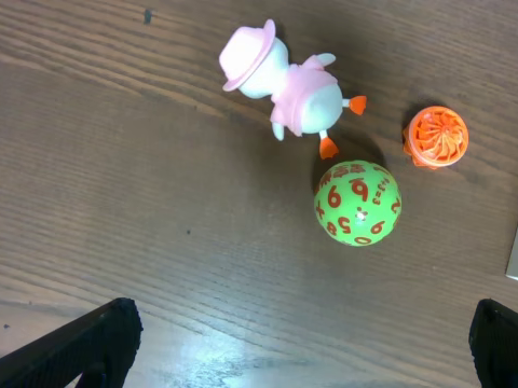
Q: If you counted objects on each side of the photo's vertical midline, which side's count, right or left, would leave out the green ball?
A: left
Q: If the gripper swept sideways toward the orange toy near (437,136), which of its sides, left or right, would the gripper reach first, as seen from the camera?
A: left
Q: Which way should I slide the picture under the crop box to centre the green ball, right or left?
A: left
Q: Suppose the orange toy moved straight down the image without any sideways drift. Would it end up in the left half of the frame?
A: no
